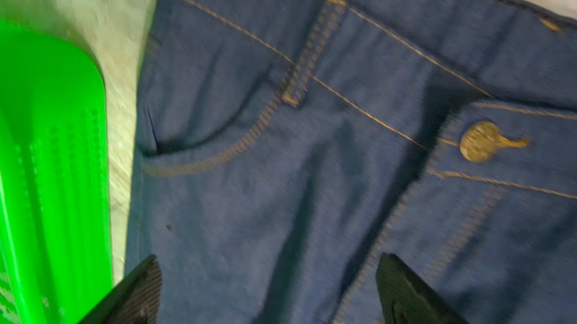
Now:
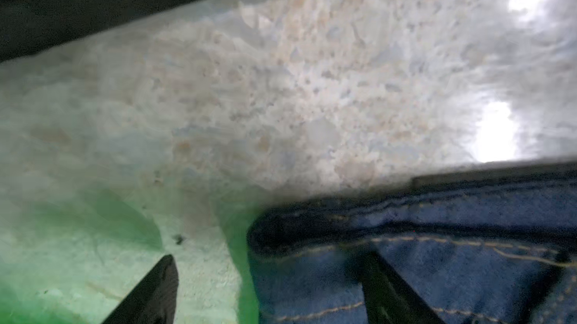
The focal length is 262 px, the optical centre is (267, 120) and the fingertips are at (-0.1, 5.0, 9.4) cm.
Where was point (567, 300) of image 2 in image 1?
[319, 32]
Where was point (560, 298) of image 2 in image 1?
[316, 28]
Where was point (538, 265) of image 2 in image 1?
out of view
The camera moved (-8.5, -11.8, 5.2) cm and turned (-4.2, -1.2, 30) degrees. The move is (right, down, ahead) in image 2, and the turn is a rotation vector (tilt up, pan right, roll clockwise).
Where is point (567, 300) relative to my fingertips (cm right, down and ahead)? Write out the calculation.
Same point in image 1: (319, 32)
Lens distortion: small
Corrected for the turn = (319, 32) rotated by (4.2, 1.2, -30) degrees = (268, -6)
Shift in y = -6 - 300 = -306 px
Pixels from centre = -6 - 120 = -126 px
Depth = (focal length * move down - pixels from centre * move ahead) / shift = (262 * (-11.8) - (-126) * 5.2) / (-306) = (-3091.6 - (-655.2)) / (-306) = -2436.4 / (-306) = 8.0 cm
Right of the camera ~ 9.2 cm
Down from the camera ~ 5.2 cm
From the fingertips = (right, down, depth) - fingertips = (9.2, 5.2, 8.0) - (-0.1, 5.0, 9.4) = (9.3, 0.2, -1.4) cm
Between the fingers? no
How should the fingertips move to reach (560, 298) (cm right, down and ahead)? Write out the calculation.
Same point in image 1: (316, 28)
Lens distortion: small
Corrected for the turn = (316, 28) rotated by (4.2, 1.2, -30) degrees = (264, -8)
Shift in y = -8 - 298 = -306 px
Pixels from centre = -8 - 120 = -128 px
Depth = (focal length * move down - pixels from centre * move ahead) / shift = (262 * (-11.8) - (-128) * 5.2) / (-306) = (-3091.6 - (-665.6)) / (-306) = -2426 / (-306) = 7.9 cm
Right of the camera ~ 8.9 cm
Down from the camera ~ 5.1 cm
From the fingertips = (right, down, depth) - fingertips = (8.9, 5.1, 7.9) - (-0.1, 5.0, 9.4) = (9.0, 0.1, -1.5) cm
Between the fingers? no
